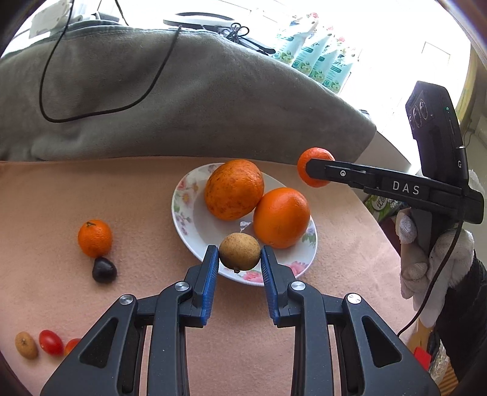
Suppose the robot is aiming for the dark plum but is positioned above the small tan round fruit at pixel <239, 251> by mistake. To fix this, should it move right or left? Left.
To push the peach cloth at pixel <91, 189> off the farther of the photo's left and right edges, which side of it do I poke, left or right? Left.
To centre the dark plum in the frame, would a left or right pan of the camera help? Left.
